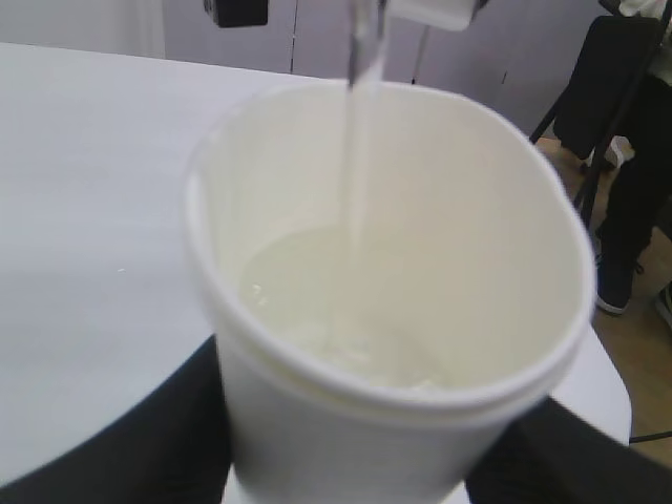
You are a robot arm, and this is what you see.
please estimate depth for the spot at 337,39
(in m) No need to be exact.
1.62 meters.

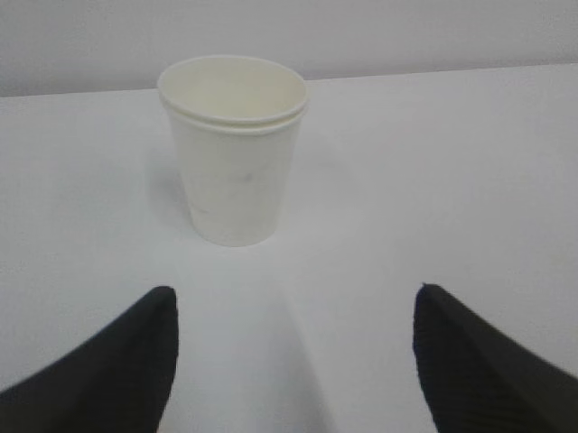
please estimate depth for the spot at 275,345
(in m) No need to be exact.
0.21 meters.

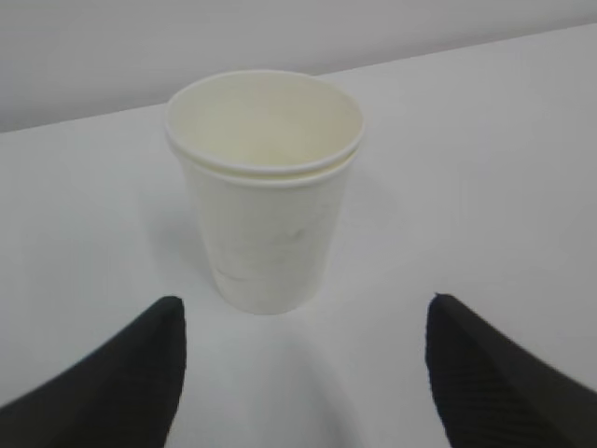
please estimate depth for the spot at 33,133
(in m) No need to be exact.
0.32 meters.

